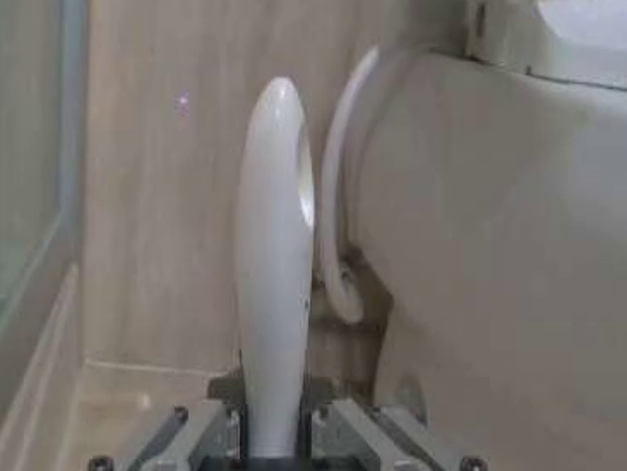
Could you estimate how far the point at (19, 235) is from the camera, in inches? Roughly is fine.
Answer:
23
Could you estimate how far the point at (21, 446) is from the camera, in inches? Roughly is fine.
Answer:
21
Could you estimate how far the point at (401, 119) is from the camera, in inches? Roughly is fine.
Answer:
22
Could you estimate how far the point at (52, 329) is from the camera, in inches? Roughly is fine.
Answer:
26
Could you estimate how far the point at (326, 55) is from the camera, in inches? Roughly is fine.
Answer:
29
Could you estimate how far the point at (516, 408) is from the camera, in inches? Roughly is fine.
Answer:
18
